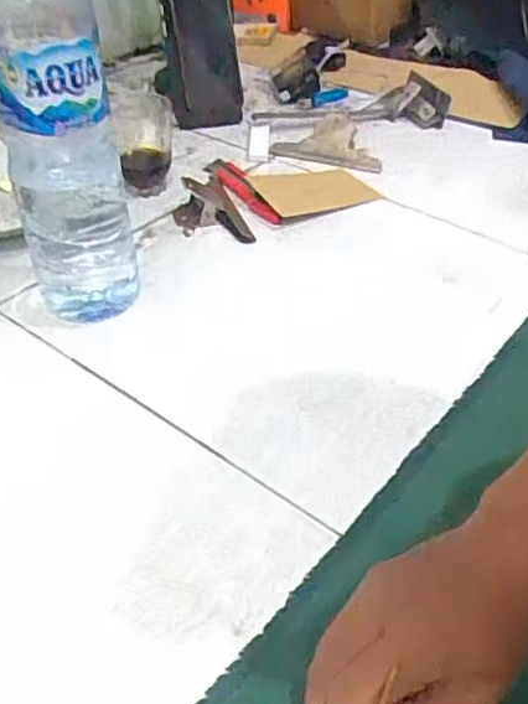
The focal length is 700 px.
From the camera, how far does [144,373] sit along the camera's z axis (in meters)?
0.57

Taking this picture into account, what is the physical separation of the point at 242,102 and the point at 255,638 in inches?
29.83

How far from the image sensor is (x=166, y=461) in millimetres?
493

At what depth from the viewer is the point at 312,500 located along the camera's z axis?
0.47m

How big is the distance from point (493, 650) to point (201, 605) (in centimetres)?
17.2

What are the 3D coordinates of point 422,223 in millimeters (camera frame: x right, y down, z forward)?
(171, -138, 744)

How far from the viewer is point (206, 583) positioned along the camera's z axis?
0.42 m

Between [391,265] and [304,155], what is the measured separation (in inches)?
8.84

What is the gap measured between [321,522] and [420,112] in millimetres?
657

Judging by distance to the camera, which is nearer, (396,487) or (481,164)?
(396,487)

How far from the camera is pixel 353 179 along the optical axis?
799mm

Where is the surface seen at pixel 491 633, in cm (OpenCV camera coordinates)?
(10.1, 12.5, 30.8)

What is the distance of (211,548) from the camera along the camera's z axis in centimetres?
43.9

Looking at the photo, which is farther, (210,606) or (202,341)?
(202,341)

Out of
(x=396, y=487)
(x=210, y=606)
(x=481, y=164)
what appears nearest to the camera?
(x=210, y=606)

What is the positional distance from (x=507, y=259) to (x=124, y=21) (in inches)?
29.25

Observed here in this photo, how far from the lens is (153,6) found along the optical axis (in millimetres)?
1070

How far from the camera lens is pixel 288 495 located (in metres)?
0.47

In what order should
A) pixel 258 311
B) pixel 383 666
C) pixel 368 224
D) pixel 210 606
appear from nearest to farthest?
pixel 383 666, pixel 210 606, pixel 258 311, pixel 368 224

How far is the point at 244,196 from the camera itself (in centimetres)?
74.7

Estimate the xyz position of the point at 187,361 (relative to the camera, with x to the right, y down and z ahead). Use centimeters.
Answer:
(-6.5, 0.8, 59.6)

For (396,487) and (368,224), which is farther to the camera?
(368,224)

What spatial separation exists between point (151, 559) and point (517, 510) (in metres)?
0.22
